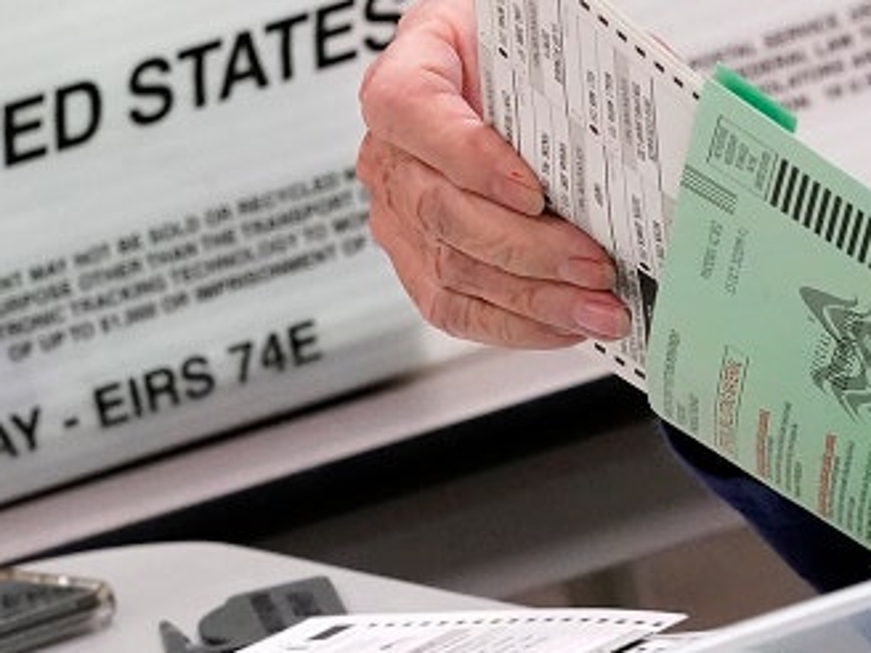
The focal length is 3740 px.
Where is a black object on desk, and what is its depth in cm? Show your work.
Position in the image: (250, 619)
Endpoints: (163, 649), (335, 590)
Size in the image = sqrt((335 - 163)^2 + (649 - 590)^2) = 182 px
True size: about 8.8 cm
Distance from the camera = focal length * true size / size in the image = 3740 * 8.8 / 182 = 180.8 cm
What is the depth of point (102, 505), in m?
2.207
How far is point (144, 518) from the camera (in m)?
2.198
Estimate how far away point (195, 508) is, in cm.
221.6
